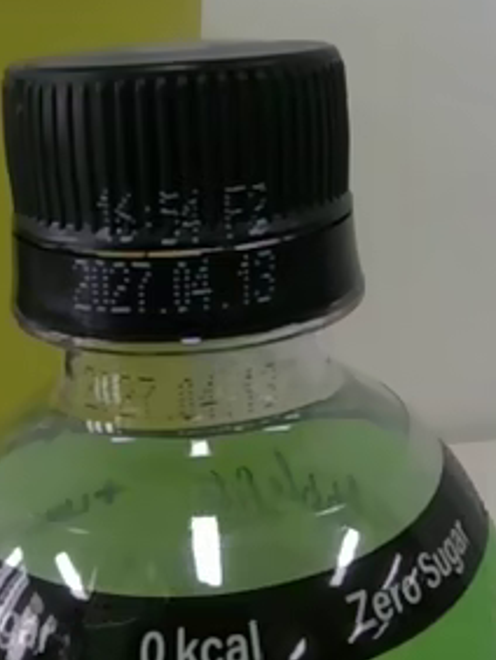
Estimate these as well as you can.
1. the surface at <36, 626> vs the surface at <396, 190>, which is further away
surface at <396, 190>
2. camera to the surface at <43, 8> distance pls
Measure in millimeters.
203
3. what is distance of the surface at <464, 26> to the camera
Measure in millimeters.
385
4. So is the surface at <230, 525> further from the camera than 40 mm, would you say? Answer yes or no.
Yes.
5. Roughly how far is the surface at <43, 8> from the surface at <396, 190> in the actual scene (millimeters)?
236
